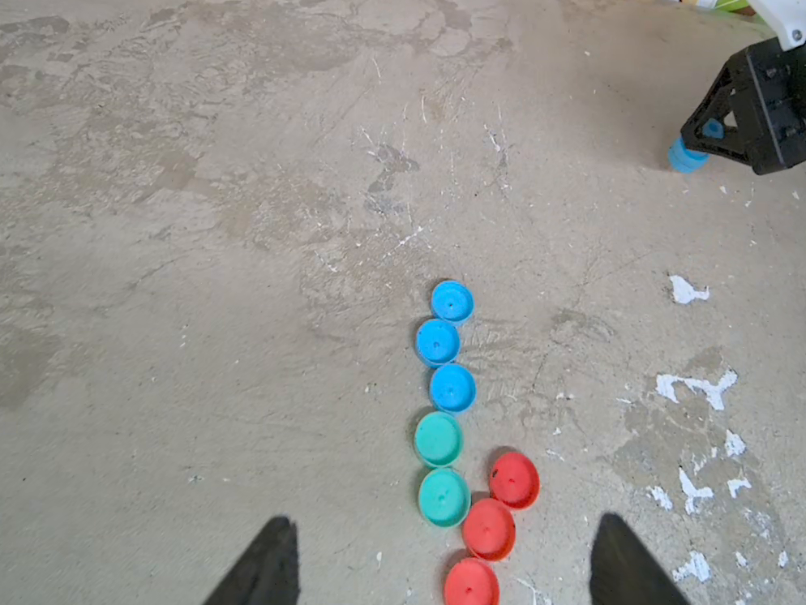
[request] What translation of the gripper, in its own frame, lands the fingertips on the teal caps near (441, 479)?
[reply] 0.5 centimetres to the left, 14.3 centimetres down, 13.6 centimetres forward
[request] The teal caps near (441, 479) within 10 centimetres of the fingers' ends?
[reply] No
